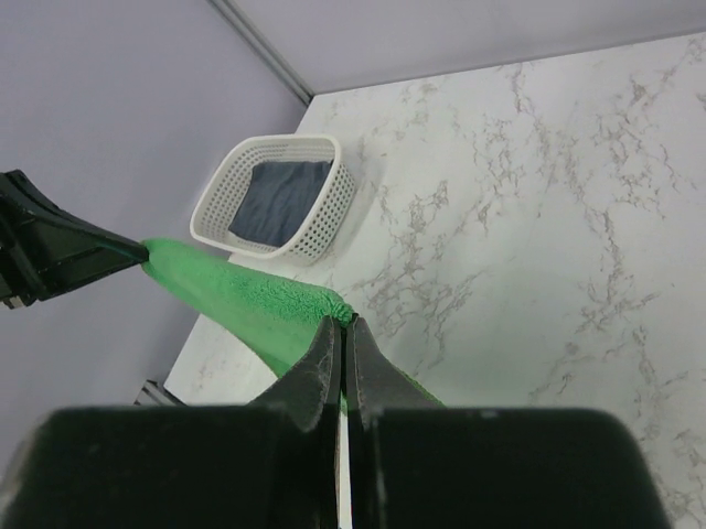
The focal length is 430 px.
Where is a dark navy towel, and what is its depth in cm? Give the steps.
Pixel: (279, 200)
Edges: (261, 242), (295, 161)
Apparent size = √((295 − 261)² + (242 − 161)²) = 88 px
Real size ≈ 17.7 cm
Distance = focal length × real size ÷ apparent size = 430 × 17.7 ÷ 88 = 86.5 cm
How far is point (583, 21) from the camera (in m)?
0.58
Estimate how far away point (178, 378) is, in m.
0.81
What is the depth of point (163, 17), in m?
0.78
